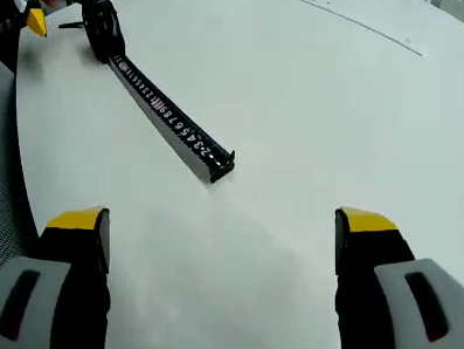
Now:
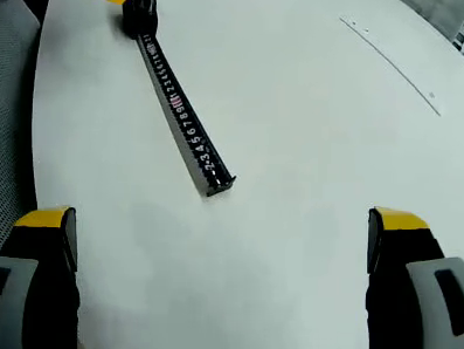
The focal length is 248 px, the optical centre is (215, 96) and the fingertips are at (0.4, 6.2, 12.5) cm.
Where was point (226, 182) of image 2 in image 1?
[226, 161]
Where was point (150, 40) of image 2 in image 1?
[120, 59]
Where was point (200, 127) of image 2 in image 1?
[186, 118]
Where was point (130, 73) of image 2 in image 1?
[109, 93]
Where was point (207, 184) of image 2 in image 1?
[207, 170]
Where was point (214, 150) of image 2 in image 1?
[206, 135]
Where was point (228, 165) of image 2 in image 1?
[222, 145]
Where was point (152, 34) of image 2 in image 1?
[122, 54]
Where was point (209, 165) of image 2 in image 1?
[205, 151]
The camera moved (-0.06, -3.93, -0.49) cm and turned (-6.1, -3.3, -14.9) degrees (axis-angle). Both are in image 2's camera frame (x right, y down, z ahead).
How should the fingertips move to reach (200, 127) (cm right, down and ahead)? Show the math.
Match in image 1: (186, 118)
Lens distortion: small
With the camera's turn undone = (186, 118) rotated by (6.1, 3.3, 14.9) degrees = (199, 85)
Disparity in y = 85 − 127 = -42 px
Pixels from centre = 85 − 96 = -11 px
Depth = (focal length × move down − pixels from centre × move ahead) ÷ disparity = (248 × (-3.93) − (-11) × (-0.49)) ÷ (-42) = (-974.64 − 5.39) ÷ (-42) = -980.03 ÷ (-42) = 23.3 cm
Right of the camera = (x − centre x) × depth ÷ focal length = (200 − 215) × 23.3 ÷ 248 = -1.4 cm
Down from the camera = (y − centre y) × depth ÷ focal length = (127 − 96) × 23.3 ÷ 248 = 2.9 cm
From the fingertips = (right, down, depth) − fingertips = (-1.4, 2.9, 23.3) − (0.4, 6.2, 12.5) = (-1.8, -3.3, 10.8) cm
Would closing now pinch that exact spot? no
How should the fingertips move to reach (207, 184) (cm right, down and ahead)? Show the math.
Match in image 1: (207, 170)
Lens distortion: small
With the camera's turn undone = (207, 170) rotated by (6.1, 3.3, 14.9) degrees = (206, 140)
Disparity in y = 140 − 184 = -44 px
Pixels from centre = 140 − 96 = 44 px
Depth = (focal length × move down − pixels from centre × move ahead) ÷ disparity = (248 × (-3.93) − 44 × (-0.49)) ÷ (-44) = (-974.64 − (-21.56)) ÷ (-44) = -953.08 ÷ (-44) = 21.7 cm
Right of the camera ≈ -0.7 cm
Down from the camera ≈ 8.1 cm
From the fingertips = (right, down, depth) − fingertips = (-0.7, 8.1, 21.7) − (0.4, 6.2, 12.5) = (-1.1, 1.9, 9.2) cm
Would closing now pinch that exact spot? no
